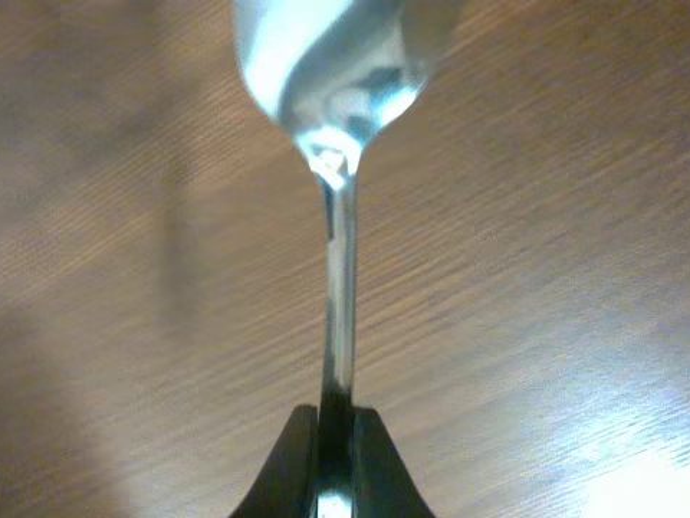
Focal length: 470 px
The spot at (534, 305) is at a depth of 8 in.
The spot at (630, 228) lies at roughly 8 in from the camera.
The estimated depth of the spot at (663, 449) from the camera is 8 in.
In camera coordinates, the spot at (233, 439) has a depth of 9 in.
